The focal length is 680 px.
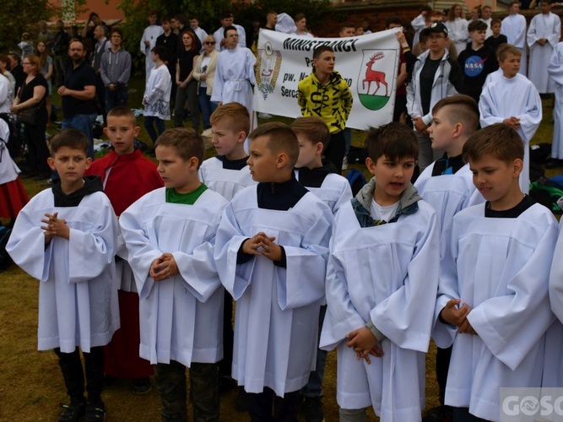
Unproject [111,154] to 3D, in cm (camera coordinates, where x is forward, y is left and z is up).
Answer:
(457, 113, 38)

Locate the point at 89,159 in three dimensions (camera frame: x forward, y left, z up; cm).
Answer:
(423, 118, 32)

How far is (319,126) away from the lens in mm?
4263

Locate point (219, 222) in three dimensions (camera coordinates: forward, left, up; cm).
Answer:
(378, 34, -6)

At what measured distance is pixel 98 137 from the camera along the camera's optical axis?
13.5 meters

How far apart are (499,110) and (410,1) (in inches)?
444

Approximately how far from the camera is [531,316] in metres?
3.00

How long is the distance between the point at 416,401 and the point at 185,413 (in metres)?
1.42

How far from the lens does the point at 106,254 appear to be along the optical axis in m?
3.99

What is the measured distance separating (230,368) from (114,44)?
35.9 feet

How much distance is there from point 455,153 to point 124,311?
2329 mm

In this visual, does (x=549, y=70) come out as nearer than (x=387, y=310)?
No

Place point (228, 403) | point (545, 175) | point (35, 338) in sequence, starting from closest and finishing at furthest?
point (228, 403)
point (35, 338)
point (545, 175)

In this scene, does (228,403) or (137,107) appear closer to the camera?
(228,403)

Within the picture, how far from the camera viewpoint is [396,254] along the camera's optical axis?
3.21 m

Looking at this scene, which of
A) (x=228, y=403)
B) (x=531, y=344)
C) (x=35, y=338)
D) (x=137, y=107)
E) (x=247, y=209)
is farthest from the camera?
(x=137, y=107)

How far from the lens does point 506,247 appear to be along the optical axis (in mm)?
3051

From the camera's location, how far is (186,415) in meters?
4.09

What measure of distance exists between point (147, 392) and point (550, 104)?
43.8 ft

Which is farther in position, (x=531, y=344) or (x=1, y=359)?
(x=1, y=359)

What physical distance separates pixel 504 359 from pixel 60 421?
2.65m

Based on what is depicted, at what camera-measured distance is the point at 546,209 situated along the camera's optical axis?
10.1 ft

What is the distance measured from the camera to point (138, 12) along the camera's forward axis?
1747cm
